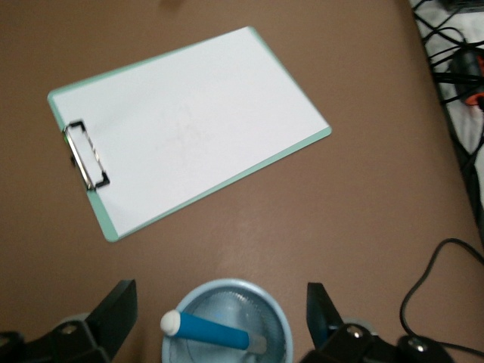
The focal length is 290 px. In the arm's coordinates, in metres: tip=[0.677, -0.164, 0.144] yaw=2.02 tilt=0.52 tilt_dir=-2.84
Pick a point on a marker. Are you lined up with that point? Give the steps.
Marker: pixel (213, 330)
Going straight down, the gripper lands at: (222, 294)
Error right in the image ≈ -0.006 m
Error up in the image ≈ -0.026 m
Image right, in the arm's axes = (cos(yaw), sin(yaw)) = (cos(2.02), sin(2.02)) = (-0.434, 0.901)
Image up, in the arm's axes = (-sin(yaw), cos(yaw)) = (-0.901, -0.434)
Move = error right * image right + error up * image up = -0.006 * (-0.434, 0.901) + (-0.026) * (-0.901, -0.434) = (0.026, 0.006) m
Target = tip + move = (0.677, -0.164) + (0.026, 0.006) = (0.703, -0.158) m
Distance to move = sqrt(0.026^2 + 0.006^2) = 0.027 m
Lined up (within 0.02 m)? 0.027 >= 0.02, so no
